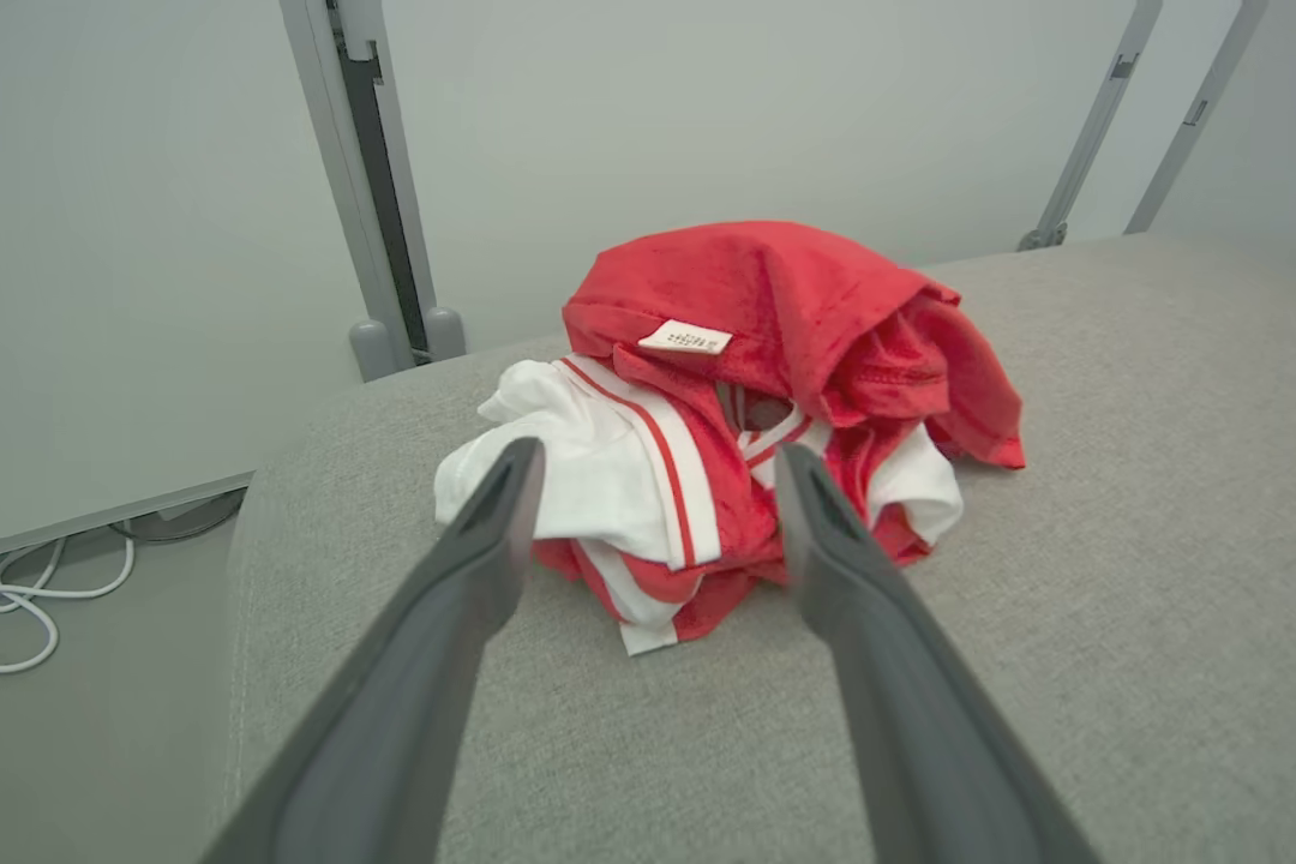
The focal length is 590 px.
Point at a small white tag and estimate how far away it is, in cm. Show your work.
Location: (681, 337)
Edge pixels: (653, 333), (727, 341)
Size in pixels = √((727 - 653)² + (341 - 333)²) = 74 px
Real size ≈ 2.8 cm
Distance = focal length · real size / size in pixels = 590 · 2.8 / 74 = 22.3 cm
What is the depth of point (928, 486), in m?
0.224
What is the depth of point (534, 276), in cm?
68.3
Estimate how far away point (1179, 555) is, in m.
0.268
